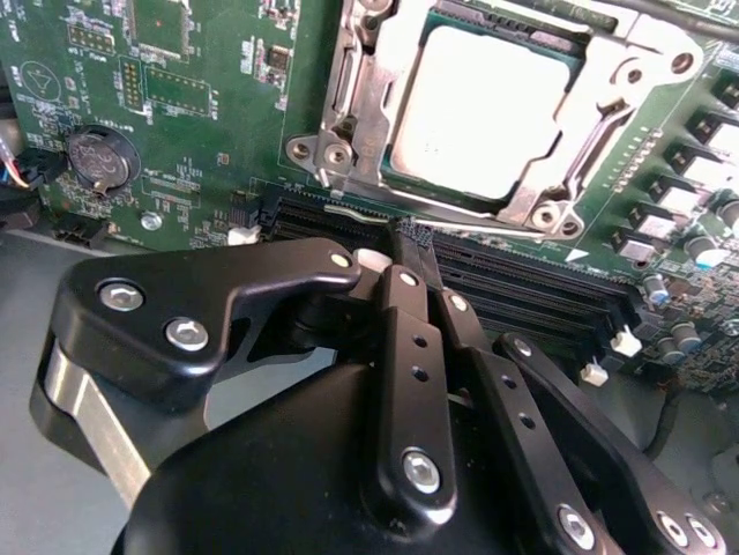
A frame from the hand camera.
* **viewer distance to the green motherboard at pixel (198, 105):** 14.3 cm
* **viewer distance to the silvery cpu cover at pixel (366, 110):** 13.0 cm
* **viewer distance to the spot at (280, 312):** 10.7 cm
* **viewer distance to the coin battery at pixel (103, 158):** 15.3 cm
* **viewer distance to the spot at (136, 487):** 6.2 cm
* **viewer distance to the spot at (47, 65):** 14.0 cm
